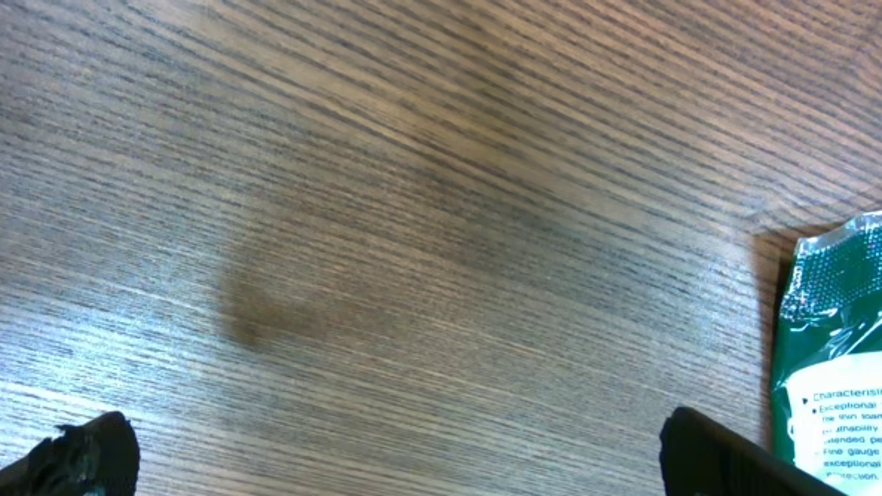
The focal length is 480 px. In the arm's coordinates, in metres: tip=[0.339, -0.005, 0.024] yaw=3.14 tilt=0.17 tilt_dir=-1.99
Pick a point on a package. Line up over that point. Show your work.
Package: at (827, 383)
Where the gripper would land: (398, 353)
Error right in the picture ≈ 0.127 m
Error up in the picture ≈ -0.013 m
Picture right, in the arm's axes = (cos(yaw), sin(yaw)) = (cos(3.14), sin(3.14)) = (-1.000, 0.002)
Picture up, in the arm's axes = (-sin(yaw), cos(yaw)) = (-0.002, -1.000)
Move = error right × picture right + error up × picture up = 0.127 × (-1.000, 0.002) + (-0.013) × (-0.002, -1.000) = (-0.127, 0.013) m
Goal = tip + move = (0.339, -0.005) + (-0.127, 0.013) = (0.212, 0.008) m
Distance to move = √((-0.127)² + 0.013²) = 0.128 m
Lined up before moving (within 0.02 m)? 0.128 ≥ 0.02, so no
